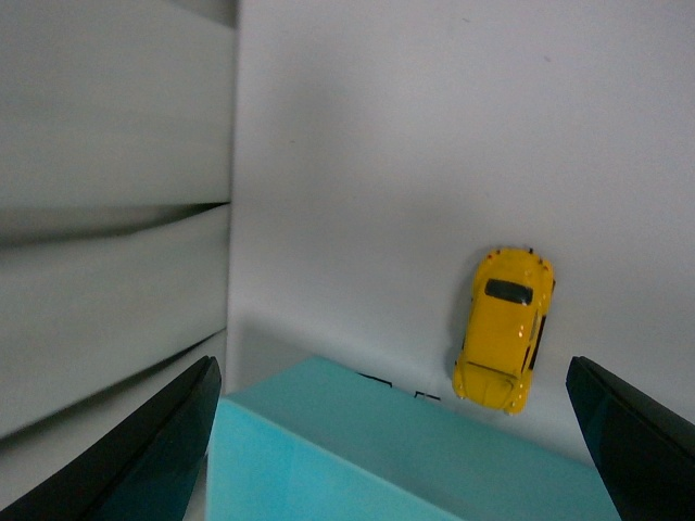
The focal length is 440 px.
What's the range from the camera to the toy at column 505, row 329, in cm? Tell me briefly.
Looking through the camera, the toy at column 505, row 329 is about 24.1 cm away.
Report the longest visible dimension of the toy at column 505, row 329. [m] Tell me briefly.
A ruler laid along the toy at column 505, row 329 would read about 0.100 m.
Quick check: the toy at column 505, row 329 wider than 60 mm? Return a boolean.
false
